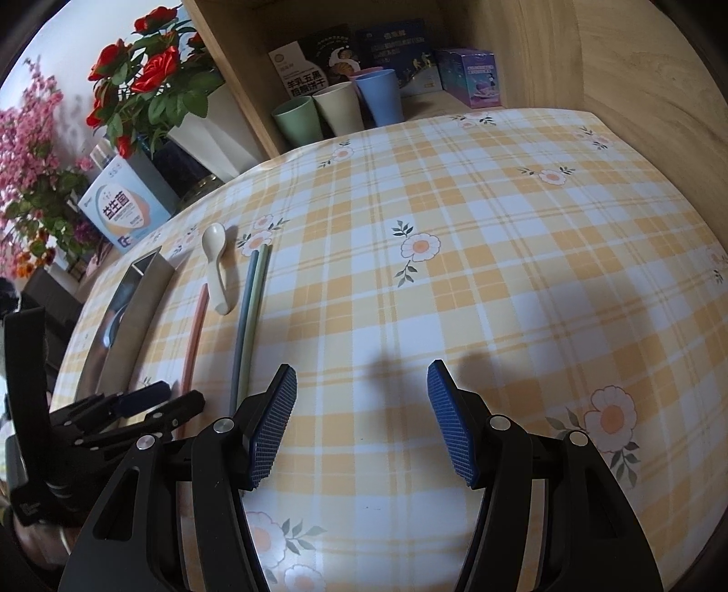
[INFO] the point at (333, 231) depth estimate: 25.3cm
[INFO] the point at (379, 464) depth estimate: 13.0cm
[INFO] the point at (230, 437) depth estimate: 7.1cm
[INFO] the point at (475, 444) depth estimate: 7.0cm
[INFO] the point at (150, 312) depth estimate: 28.2cm
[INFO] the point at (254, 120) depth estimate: 33.6cm
